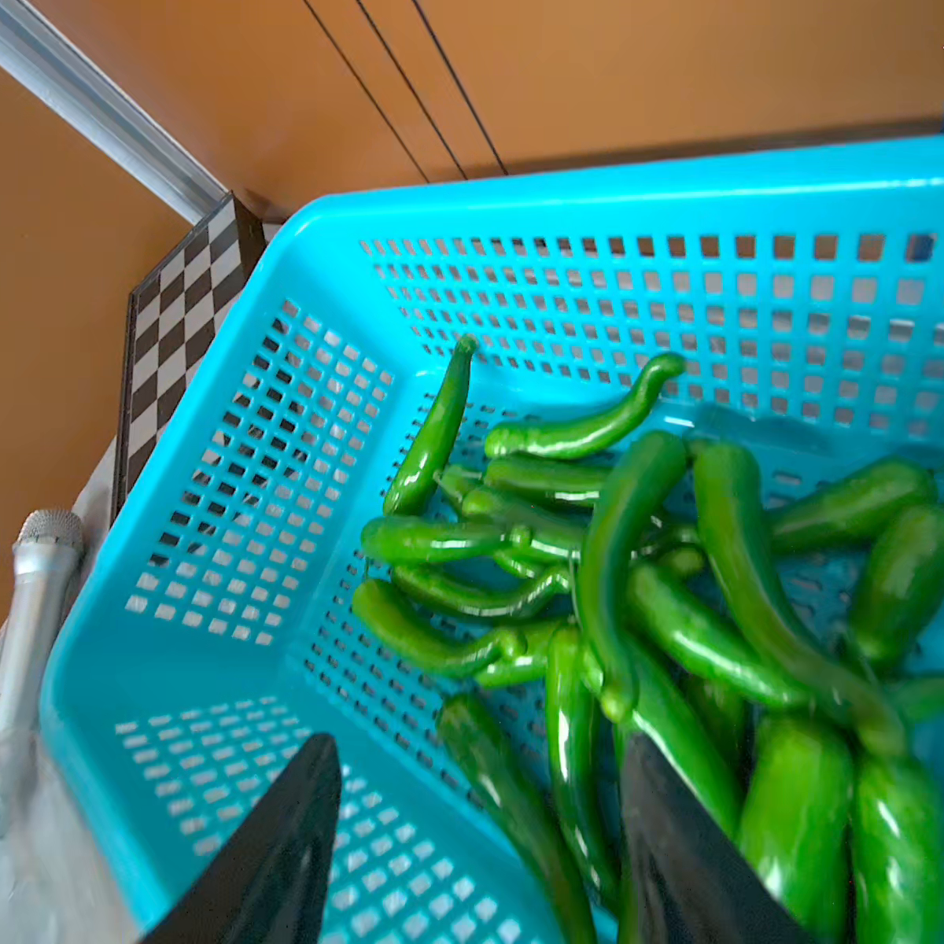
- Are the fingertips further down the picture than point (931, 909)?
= No.
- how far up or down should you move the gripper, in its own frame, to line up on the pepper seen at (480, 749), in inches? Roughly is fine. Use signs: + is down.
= 4
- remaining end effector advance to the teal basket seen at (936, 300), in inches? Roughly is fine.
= 3
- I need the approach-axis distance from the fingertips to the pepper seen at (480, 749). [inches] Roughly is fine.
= 3
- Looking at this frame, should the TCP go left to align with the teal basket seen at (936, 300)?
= No.
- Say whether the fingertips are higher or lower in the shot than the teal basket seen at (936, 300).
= Lower.
